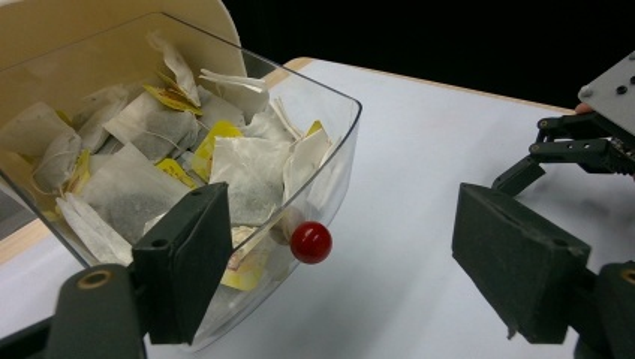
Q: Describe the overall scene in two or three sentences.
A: A clear plastic drawer with a round red knob sits on a white tabletop, filled with tea bags that have yellow tags. Dark gripper jaws reach in from the bottom of the view, and part of another black mechanical gripper is visible at the right. The background behind the table is dark.
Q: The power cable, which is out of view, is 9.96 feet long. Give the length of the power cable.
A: The power cable is 9.96 feet long.
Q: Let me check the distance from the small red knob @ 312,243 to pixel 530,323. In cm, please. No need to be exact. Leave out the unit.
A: 8
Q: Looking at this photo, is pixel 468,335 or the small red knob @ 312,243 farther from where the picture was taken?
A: pixel 468,335
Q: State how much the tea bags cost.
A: Can't tell from the photo.
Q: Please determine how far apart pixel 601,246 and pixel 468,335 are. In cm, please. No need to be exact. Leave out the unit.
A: 13
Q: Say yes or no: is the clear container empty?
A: No, it is filled with tea bags.
